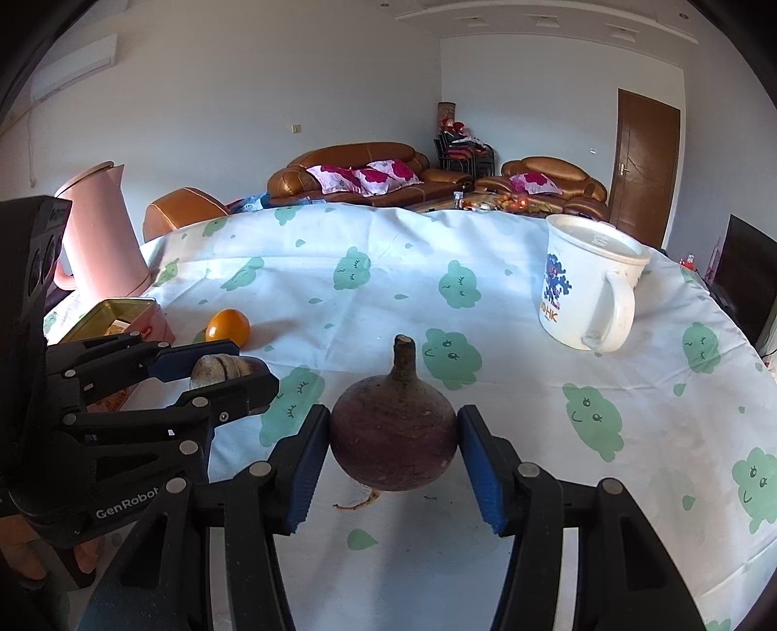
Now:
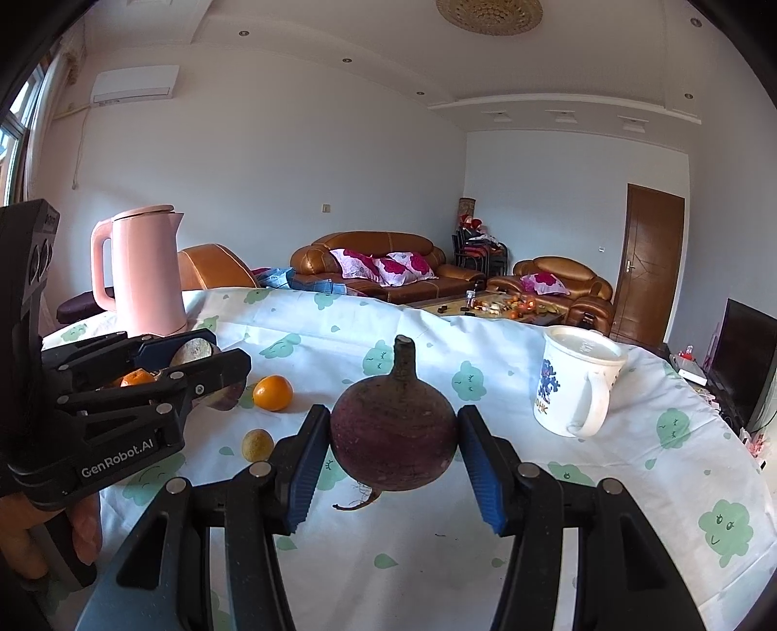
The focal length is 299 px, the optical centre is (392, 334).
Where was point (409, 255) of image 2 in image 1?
[390, 163]
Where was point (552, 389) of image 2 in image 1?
[562, 290]
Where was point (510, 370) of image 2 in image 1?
[507, 269]
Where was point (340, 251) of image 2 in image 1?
[317, 168]
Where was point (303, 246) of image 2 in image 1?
[279, 170]
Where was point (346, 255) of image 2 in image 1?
[323, 171]
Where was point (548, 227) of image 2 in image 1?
[534, 128]
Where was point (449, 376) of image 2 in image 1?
[435, 280]
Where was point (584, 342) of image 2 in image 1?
[595, 235]
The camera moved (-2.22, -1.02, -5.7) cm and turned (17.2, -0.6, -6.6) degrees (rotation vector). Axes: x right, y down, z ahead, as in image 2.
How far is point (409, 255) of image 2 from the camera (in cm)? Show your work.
Same point in image 1: (390, 163)
Lens distortion: too large to triangulate
Estimated depth ≈ 318.6 cm
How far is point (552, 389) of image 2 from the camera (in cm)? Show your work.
Same point in image 1: (562, 290)
Lens distortion: too large to triangulate
Estimated depth ≈ 26.5 cm
